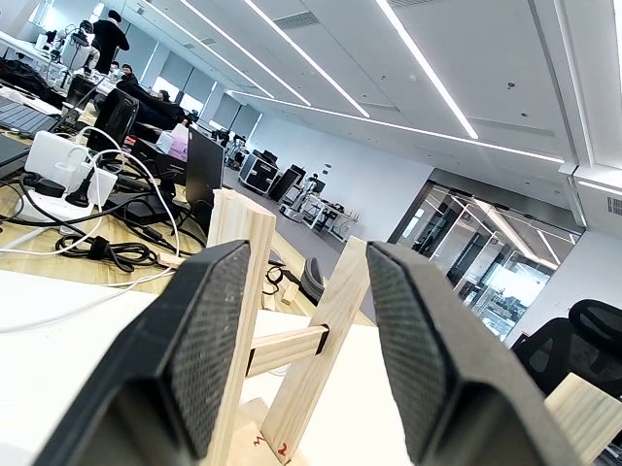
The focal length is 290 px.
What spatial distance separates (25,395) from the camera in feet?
0.765

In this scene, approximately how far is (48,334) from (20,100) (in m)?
1.128

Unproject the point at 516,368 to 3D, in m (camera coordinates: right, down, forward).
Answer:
(0.036, 0.023, 0.052)

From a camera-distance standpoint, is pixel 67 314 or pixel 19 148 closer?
pixel 67 314

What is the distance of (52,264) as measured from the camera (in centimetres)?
39.6

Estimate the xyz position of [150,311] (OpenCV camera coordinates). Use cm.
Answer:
(-3.2, 1.5, 6.0)

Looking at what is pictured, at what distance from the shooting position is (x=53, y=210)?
474 millimetres

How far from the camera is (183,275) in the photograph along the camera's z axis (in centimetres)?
6.9

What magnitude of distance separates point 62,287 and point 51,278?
2.7 centimetres

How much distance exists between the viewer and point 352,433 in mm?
398

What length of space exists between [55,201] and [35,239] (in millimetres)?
111

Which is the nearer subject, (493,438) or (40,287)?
(493,438)

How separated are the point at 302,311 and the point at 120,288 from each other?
386mm

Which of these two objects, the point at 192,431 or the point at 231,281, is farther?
the point at 231,281

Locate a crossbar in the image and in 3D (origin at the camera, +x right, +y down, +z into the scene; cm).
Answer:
(287, 349), at (-1.6, 8.2, 21.7)

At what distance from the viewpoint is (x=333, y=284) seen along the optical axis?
27.1cm

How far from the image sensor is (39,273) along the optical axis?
36.7 centimetres

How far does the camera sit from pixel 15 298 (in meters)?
0.310
